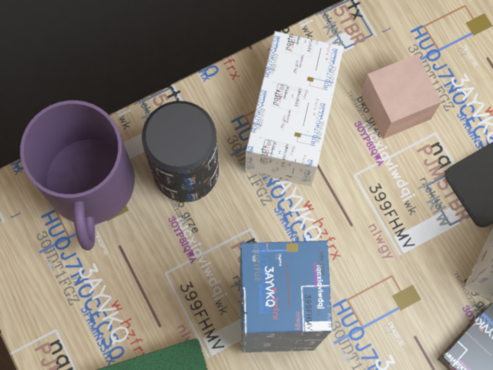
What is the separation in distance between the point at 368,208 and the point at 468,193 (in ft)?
0.328

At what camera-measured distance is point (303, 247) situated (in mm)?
753

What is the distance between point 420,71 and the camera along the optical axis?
36.73 inches

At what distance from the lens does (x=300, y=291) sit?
74.4 centimetres

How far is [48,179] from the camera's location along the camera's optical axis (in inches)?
37.55

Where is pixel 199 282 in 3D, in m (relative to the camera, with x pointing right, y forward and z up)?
(-0.045, 0.934, -0.095)

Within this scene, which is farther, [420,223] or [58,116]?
[420,223]

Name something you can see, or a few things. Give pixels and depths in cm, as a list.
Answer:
- box [293,109]: 89.9 cm
- can [182,150]: 84.0 cm

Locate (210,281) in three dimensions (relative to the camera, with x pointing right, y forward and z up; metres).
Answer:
(-0.035, 0.934, -0.094)

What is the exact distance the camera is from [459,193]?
950 millimetres

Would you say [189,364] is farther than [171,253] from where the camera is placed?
No

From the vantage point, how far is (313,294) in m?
0.744

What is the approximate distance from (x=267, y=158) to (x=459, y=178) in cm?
20.1

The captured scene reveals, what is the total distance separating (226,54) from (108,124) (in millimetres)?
857

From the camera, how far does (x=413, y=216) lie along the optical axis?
95.2cm

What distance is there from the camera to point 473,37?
1000mm

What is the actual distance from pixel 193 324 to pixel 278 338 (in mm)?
161

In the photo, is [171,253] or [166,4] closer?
[171,253]
